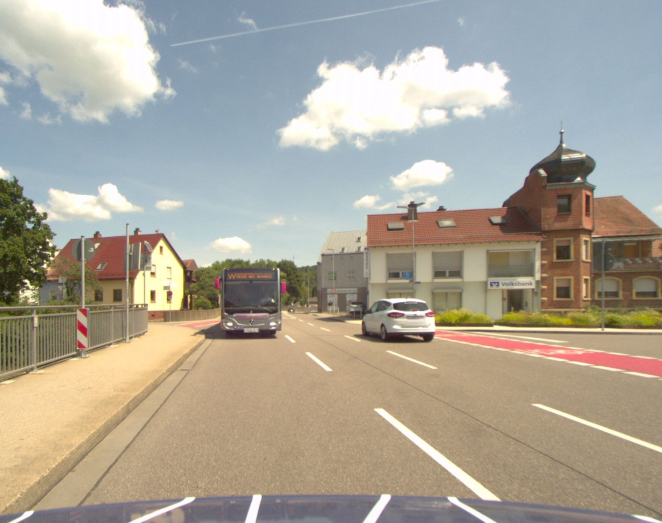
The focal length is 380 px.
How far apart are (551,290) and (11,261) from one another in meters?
39.4

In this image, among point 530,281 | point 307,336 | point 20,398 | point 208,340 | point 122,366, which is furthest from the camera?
point 530,281

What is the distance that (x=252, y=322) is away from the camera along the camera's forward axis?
1523 centimetres

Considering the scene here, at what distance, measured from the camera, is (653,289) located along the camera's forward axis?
32.5 metres

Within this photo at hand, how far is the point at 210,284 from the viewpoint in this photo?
4084 cm

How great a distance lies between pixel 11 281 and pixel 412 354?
27206mm

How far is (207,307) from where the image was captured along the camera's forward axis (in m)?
37.8

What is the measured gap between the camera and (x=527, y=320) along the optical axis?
23314 millimetres

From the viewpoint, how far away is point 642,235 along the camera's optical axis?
111 ft

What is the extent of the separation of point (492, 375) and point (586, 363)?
3329 mm

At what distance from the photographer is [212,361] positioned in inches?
392

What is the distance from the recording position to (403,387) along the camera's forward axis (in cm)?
732

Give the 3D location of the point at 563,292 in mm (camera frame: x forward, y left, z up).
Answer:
(31902, -16627, -2491)

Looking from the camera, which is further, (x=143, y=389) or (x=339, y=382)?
(x=339, y=382)

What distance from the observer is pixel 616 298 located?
32.4 metres

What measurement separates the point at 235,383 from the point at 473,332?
52.1 ft

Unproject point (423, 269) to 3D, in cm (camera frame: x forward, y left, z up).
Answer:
(3204, -686, -78)

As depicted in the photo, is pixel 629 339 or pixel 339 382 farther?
pixel 629 339

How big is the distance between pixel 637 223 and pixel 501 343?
88.9ft

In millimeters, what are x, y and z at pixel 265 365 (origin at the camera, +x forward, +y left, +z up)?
(9473, 1716, -2682)

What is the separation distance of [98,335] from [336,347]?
7728 millimetres

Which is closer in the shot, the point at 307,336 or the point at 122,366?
the point at 122,366

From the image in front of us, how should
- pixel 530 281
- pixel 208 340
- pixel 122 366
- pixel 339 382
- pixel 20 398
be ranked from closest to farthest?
pixel 20 398 → pixel 339 382 → pixel 122 366 → pixel 208 340 → pixel 530 281
